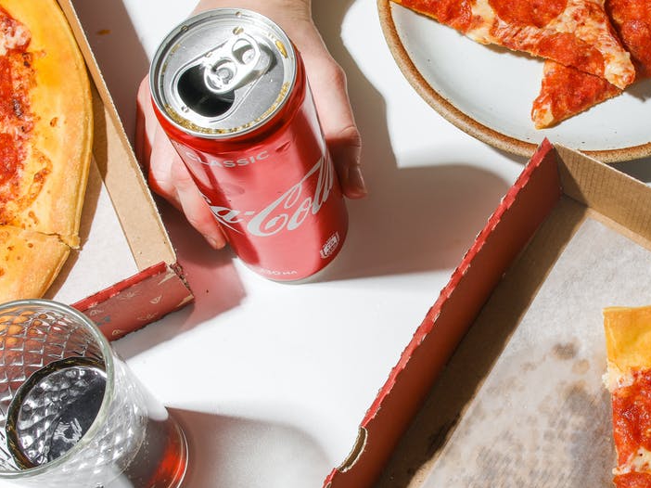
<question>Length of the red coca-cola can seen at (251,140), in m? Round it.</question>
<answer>0.11 m</answer>
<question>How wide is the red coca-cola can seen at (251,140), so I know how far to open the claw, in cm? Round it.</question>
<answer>5 cm</answer>
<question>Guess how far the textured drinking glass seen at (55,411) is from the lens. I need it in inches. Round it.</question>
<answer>21 in</answer>
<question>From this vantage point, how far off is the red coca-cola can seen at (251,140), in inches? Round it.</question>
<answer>18 in</answer>
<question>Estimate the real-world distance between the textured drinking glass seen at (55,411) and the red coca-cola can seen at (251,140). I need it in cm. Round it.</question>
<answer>16 cm</answer>
